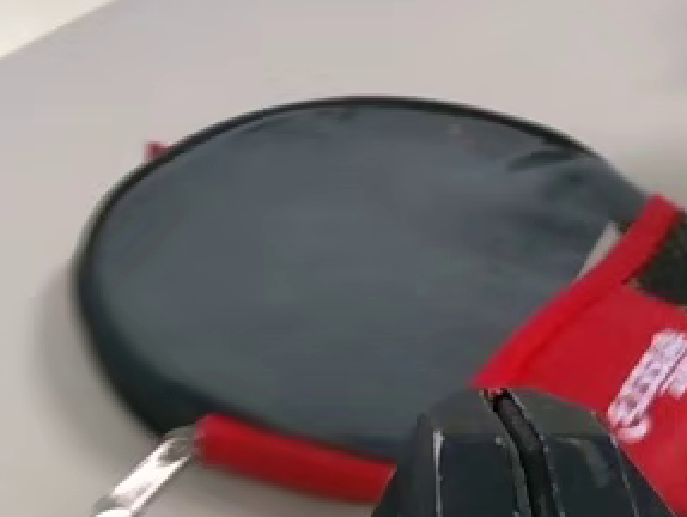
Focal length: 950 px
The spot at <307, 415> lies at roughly 9.7 inches from the camera.
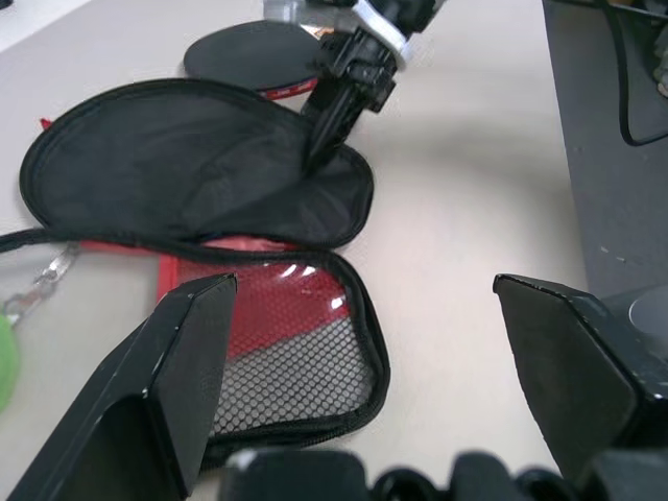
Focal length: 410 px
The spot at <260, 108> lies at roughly 14.0 inches from the camera.
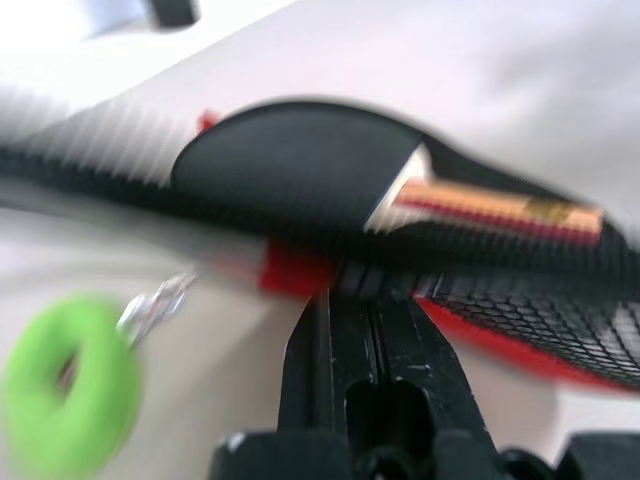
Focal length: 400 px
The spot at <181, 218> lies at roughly 4.7 inches from the camera.
